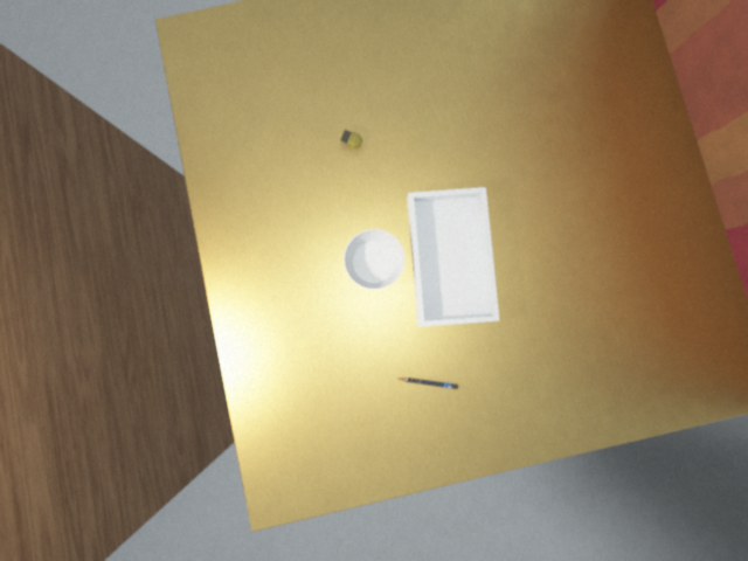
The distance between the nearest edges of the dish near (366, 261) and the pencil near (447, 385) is 136 mm.
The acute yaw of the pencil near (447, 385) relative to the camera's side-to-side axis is 8°.
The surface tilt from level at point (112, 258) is 90°.
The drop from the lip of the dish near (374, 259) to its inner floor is 26 mm.
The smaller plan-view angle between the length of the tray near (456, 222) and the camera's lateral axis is 86°.
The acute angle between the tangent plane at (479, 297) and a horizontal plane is 0°.
